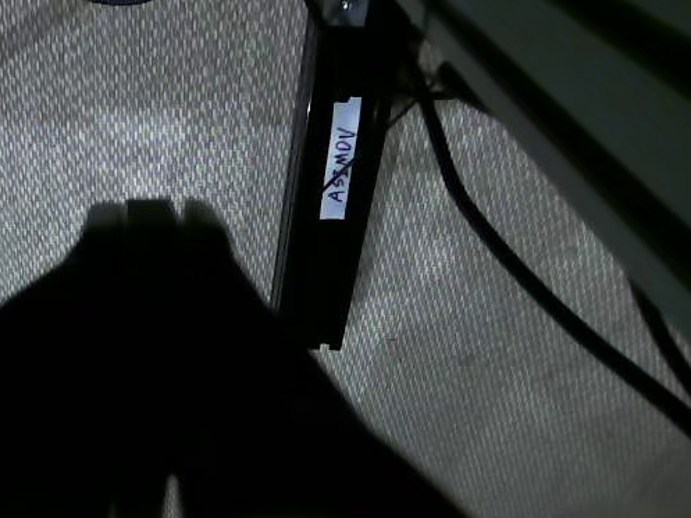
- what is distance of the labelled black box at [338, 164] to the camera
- 71.5 cm
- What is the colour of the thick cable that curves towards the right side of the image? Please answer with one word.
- Black
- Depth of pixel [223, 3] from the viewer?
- 64.8 cm
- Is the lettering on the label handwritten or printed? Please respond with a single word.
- Handwritten
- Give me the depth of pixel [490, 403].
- 90.4 cm
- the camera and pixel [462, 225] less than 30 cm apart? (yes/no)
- no
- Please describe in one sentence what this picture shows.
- The picture shows a long, dark object bearing a label with lettering, lying on a grey textured surface near some cables, with a dark silhouette in the lower left and a pale angled structure in the upper right.
